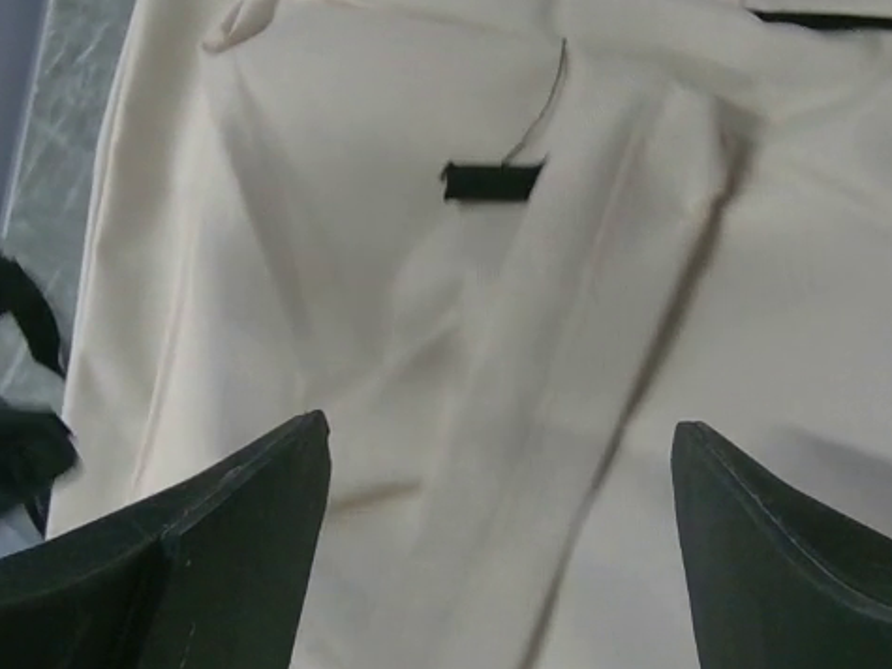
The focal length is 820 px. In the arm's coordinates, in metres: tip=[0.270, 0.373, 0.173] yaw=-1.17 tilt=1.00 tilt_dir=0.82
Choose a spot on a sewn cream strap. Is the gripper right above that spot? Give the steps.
Sewn cream strap: at (616, 220)
Where the gripper would land: (661, 408)
Gap right in the picture ≈ -0.013 m
Gap up in the picture ≈ 0.050 m
Picture right, in the arm's axes = (cos(yaw), sin(yaw)) = (cos(-1.17), sin(-1.17)) = (0.390, -0.921)
Picture up, in the arm's axes = (-sin(yaw), cos(yaw)) = (0.921, 0.390)
Move = gap right × picture right + gap up × picture up = -0.013 × (0.390, -0.921) + 0.050 × (0.921, 0.390) = (0.041, 0.031) m
New position = tip + move = (0.270, 0.373) + (0.041, 0.031) = (0.311, 0.404) m
Distance to move = √(0.041² + 0.031²) = 0.051 m
Lined up (within 0.02 m)? 0.051 ≥ 0.02, so no
